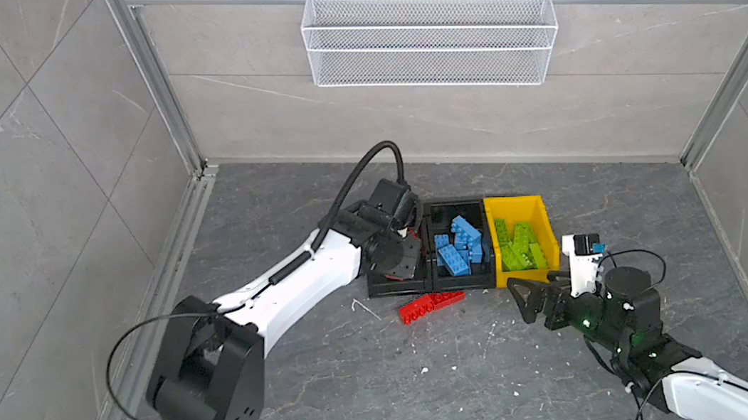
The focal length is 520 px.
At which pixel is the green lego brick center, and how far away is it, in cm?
(515, 256), 103.4 cm
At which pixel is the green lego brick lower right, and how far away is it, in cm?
(537, 258), 101.9 cm
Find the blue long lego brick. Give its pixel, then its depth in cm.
(460, 268), 99.7 cm
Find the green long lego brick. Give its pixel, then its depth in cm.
(522, 234), 105.1 cm
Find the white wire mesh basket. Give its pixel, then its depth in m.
(349, 44), 0.903 m
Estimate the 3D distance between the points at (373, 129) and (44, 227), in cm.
64.9
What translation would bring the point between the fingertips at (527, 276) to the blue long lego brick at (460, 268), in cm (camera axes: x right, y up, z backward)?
-10.1, -0.3, -14.2
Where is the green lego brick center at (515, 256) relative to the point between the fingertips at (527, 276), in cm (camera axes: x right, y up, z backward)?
1.3, 1.5, -17.8
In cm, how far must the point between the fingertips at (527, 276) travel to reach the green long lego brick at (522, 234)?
20.7
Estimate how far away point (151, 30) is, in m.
1.013
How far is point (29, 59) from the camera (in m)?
0.742
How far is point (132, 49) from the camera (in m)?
0.999
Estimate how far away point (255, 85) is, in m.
1.105
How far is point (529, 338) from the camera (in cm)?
94.7
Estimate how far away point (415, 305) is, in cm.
95.7
